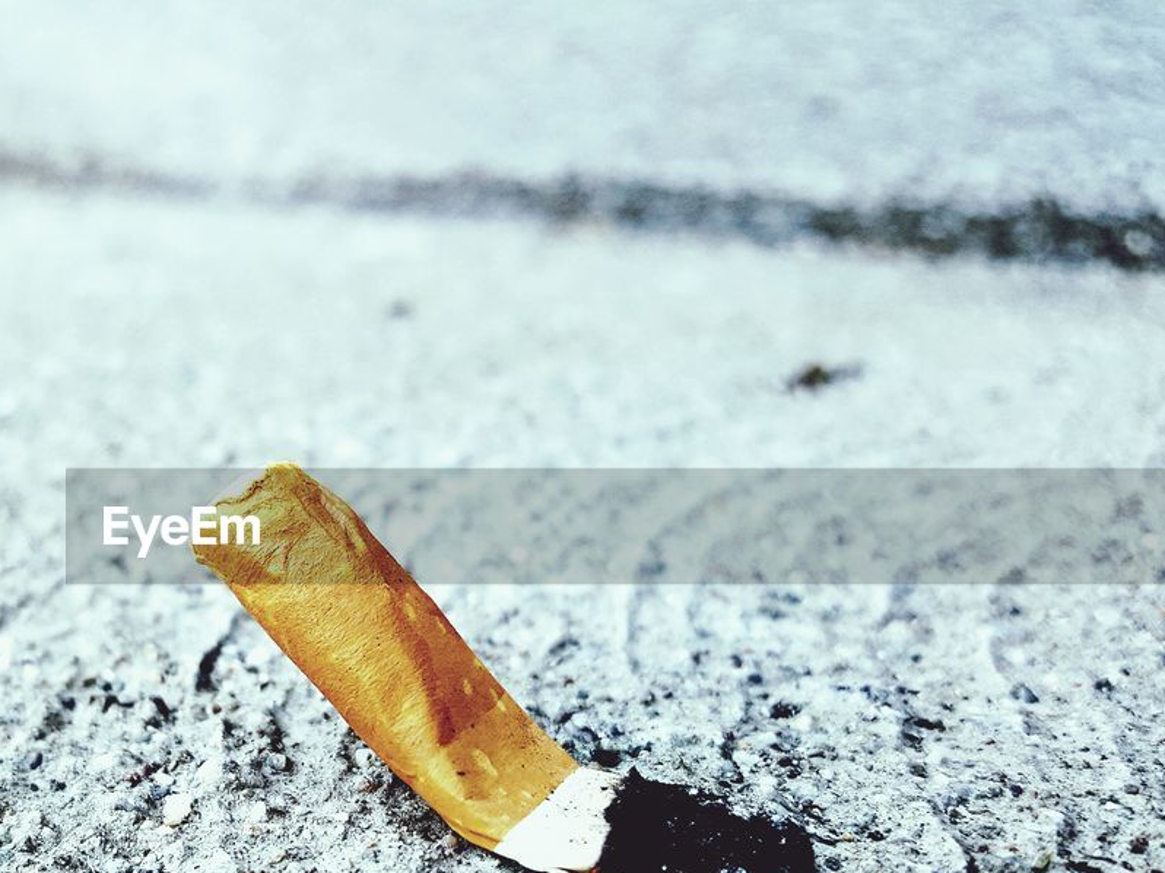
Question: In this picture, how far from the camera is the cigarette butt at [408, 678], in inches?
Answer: 3.4

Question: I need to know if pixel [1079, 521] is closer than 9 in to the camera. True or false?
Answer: True.

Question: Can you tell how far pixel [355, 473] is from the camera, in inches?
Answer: 5.0

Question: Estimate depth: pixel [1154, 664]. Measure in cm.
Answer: 9.8

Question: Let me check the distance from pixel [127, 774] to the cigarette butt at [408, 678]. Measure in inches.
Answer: 0.7

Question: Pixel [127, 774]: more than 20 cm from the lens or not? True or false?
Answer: False.

